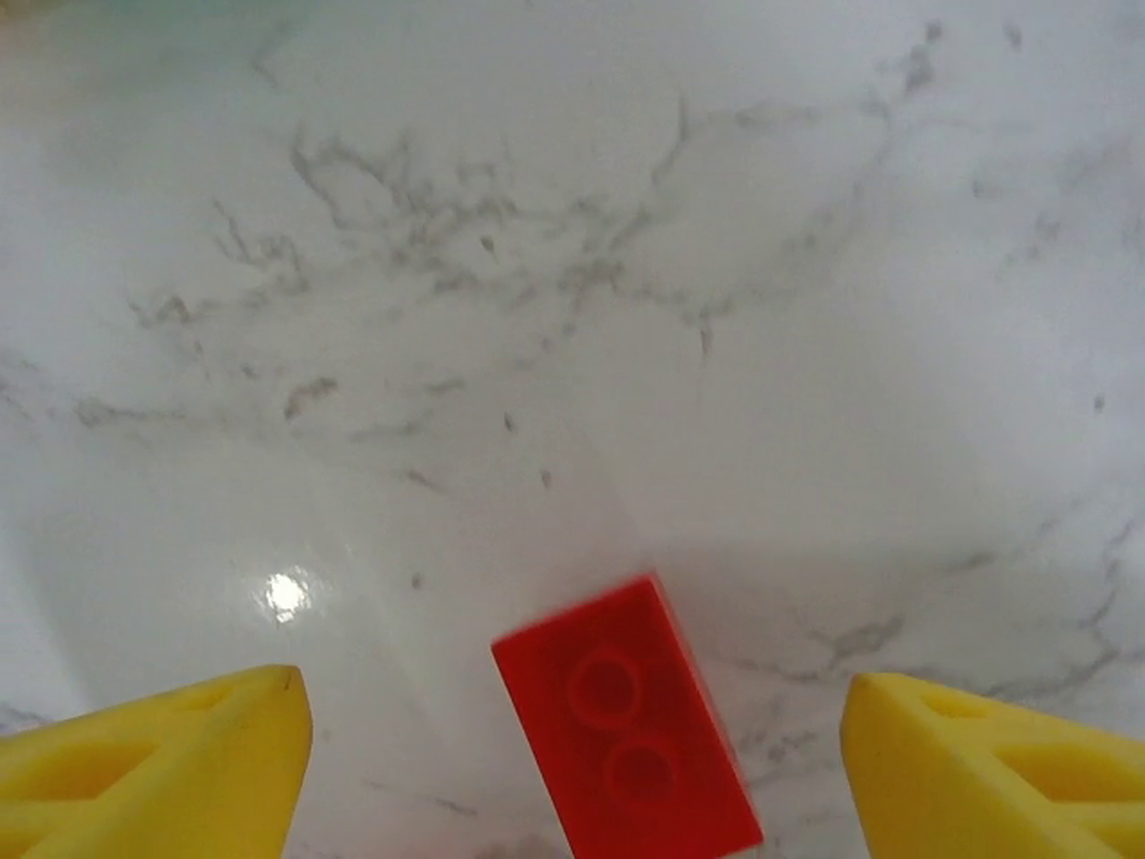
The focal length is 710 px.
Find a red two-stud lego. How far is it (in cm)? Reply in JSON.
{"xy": [627, 743], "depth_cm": 12.3}
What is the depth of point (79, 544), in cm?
17.1
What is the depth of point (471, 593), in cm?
15.3
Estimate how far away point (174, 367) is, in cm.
17.0
